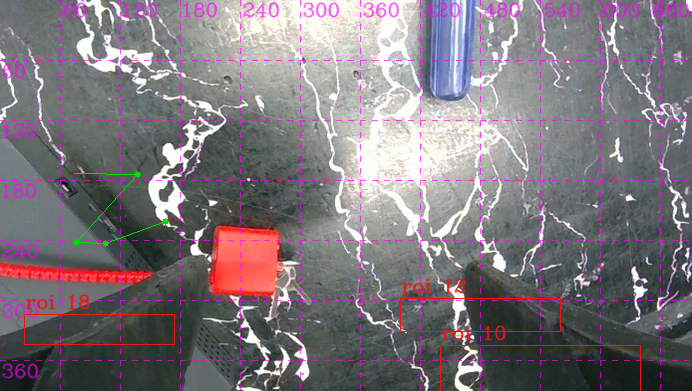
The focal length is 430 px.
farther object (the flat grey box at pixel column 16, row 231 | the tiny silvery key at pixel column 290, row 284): the tiny silvery key
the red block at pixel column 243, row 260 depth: 208 millimeters
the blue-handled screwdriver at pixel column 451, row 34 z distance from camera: 215 millimeters
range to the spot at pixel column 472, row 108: 241 millimeters
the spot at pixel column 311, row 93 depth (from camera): 221 millimeters
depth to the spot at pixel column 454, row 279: 266 millimeters
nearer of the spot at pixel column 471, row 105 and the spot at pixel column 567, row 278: the spot at pixel column 471, row 105
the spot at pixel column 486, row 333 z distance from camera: 127 millimeters
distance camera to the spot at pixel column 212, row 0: 201 millimeters
